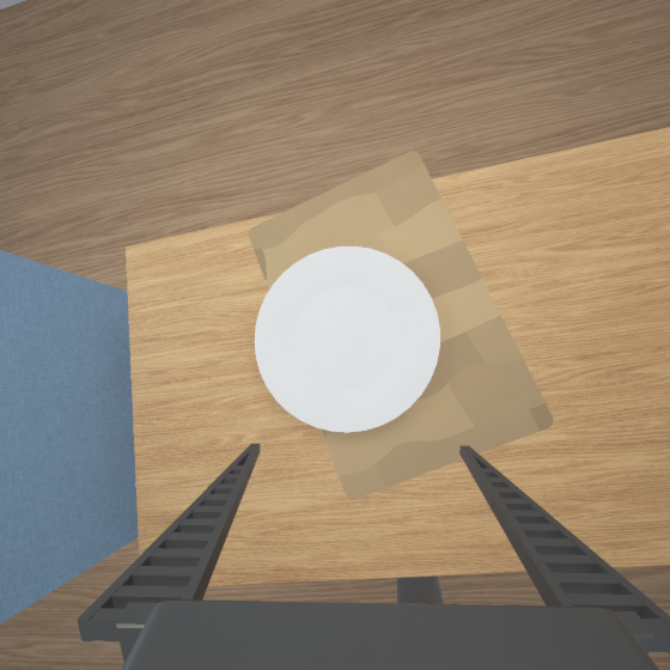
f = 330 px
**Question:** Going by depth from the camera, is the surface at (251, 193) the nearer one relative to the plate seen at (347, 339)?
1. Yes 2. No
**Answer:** 2

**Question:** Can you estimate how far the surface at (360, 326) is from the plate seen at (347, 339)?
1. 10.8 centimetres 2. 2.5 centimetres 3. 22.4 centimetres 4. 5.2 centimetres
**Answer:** 2

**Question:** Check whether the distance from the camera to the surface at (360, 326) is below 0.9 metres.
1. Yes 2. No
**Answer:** 1

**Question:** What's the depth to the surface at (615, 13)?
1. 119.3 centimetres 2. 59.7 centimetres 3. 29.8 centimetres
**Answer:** 1

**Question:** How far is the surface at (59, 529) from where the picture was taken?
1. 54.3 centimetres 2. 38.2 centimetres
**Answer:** 1

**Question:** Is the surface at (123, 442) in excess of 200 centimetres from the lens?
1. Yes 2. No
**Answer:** 2

